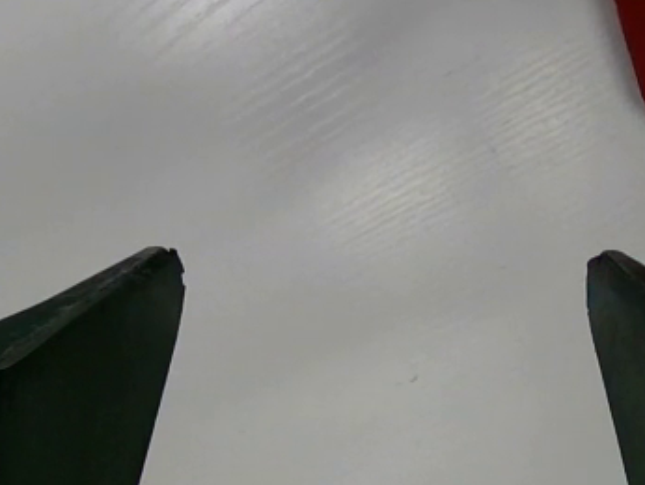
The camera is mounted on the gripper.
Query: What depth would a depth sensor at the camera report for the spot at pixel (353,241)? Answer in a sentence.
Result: The distance between the lens and the spot at pixel (353,241) is 10.3 in.
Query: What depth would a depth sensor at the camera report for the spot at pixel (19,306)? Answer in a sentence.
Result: The distance between the lens and the spot at pixel (19,306) is 11.9 in.
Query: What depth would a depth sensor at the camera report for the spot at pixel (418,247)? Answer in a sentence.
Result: The distance between the lens and the spot at pixel (418,247) is 10.2 in.
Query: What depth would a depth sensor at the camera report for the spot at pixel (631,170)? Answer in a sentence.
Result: The distance between the lens and the spot at pixel (631,170) is 9.0 in.
